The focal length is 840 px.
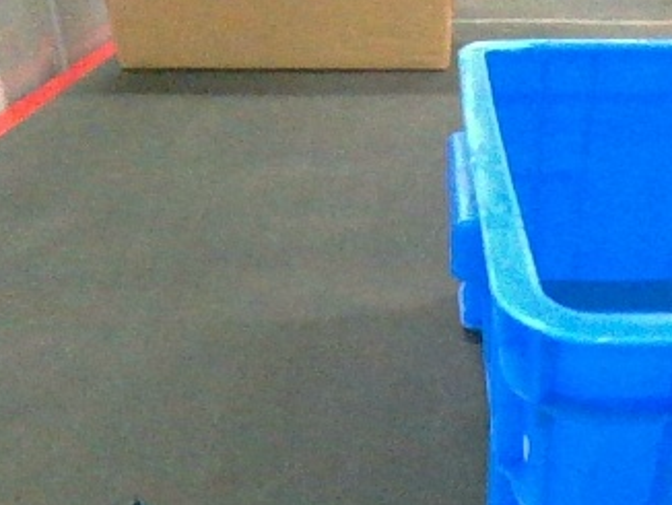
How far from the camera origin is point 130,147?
915mm

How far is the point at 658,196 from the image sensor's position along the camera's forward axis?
51.5 centimetres

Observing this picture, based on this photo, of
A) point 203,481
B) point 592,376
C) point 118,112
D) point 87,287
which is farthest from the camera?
point 118,112

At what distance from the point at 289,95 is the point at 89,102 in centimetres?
24.3

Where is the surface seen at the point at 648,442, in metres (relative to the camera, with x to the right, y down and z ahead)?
(0.090, 0.055, 0.228)

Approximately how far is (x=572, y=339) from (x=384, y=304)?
0.366 metres

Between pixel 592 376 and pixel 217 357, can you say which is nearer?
pixel 592 376

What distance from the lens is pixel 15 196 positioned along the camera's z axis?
80.4cm

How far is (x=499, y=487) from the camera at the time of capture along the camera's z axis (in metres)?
0.279

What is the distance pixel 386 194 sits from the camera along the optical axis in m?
0.762

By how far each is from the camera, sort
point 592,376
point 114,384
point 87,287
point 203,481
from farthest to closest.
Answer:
point 87,287 > point 114,384 > point 203,481 > point 592,376

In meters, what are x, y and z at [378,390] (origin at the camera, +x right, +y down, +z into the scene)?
(0.025, 0.081, 0.480)

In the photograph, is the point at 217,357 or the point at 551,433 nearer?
the point at 551,433

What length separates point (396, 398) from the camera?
18.57 inches

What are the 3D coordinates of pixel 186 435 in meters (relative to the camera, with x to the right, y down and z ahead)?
(-0.081, 0.101, 0.457)

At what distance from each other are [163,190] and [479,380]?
42.5 centimetres

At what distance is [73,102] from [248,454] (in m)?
0.745

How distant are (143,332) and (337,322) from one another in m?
0.128

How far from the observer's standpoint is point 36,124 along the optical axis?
39.05 inches

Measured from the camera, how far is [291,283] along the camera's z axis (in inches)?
24.16

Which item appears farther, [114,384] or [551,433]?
[114,384]

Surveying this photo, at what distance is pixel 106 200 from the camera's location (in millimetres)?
790

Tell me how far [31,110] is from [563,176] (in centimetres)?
74.3
